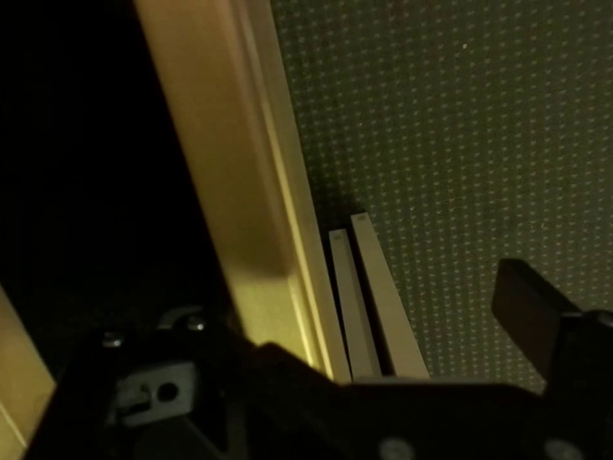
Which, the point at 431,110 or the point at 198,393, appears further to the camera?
the point at 431,110

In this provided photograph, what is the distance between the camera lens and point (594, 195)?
891 millimetres

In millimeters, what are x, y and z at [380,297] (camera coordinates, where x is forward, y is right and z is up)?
(645, 100, -92)

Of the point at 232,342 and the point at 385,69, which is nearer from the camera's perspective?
the point at 232,342

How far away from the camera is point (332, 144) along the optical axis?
833 millimetres

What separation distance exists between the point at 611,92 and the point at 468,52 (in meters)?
0.25

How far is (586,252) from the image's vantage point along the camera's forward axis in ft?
3.09

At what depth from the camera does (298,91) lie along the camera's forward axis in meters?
0.79

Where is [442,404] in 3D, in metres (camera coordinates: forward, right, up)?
(0.093, 0.026, -0.034)

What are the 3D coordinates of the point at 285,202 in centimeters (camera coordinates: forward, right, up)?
(13.7, -0.6, 0.8)

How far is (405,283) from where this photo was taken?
3.152 feet

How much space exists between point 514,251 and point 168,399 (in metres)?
0.93

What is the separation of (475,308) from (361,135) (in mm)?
446

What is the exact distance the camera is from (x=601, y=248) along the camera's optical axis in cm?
93.9

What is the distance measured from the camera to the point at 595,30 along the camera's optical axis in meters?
0.77

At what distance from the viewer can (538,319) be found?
0.452 feet

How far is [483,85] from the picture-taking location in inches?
31.51

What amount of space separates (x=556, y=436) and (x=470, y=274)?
3.051 feet

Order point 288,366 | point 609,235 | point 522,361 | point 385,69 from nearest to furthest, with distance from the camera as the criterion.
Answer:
point 288,366 → point 385,69 → point 609,235 → point 522,361

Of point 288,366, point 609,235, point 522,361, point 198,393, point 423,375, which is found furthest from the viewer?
point 522,361

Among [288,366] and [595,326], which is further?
[595,326]

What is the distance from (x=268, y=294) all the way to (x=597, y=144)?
889mm

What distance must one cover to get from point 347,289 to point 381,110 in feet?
1.04
